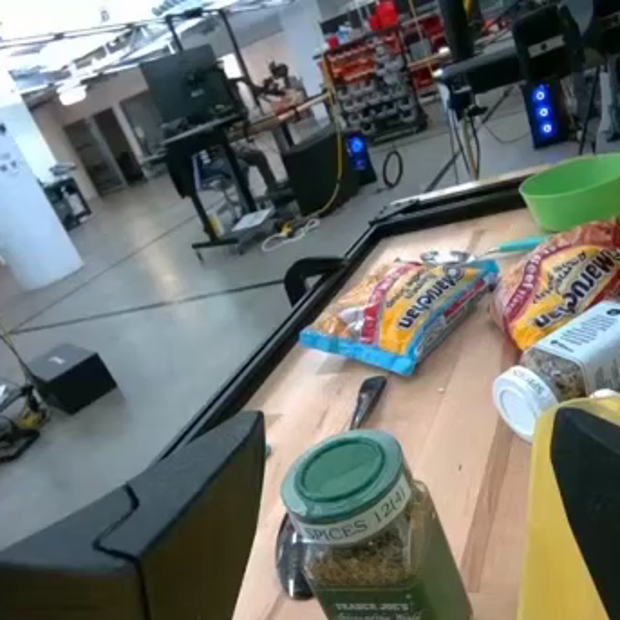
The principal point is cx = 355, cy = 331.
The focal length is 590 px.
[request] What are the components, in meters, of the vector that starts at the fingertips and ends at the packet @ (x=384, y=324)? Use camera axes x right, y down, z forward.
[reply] 0.012, -0.024, 0.361
